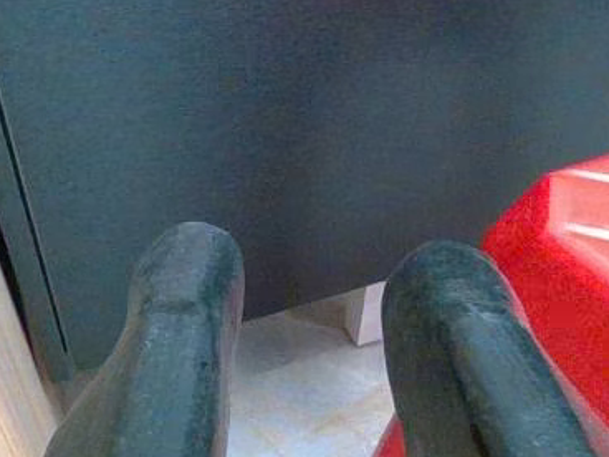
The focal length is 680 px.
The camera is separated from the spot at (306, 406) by 772 mm.
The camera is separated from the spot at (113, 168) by 412 mm.
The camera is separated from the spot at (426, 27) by 457 mm.
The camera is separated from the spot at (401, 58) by 463 mm.
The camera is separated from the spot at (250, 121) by 438 mm.
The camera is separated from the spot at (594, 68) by 559 mm.
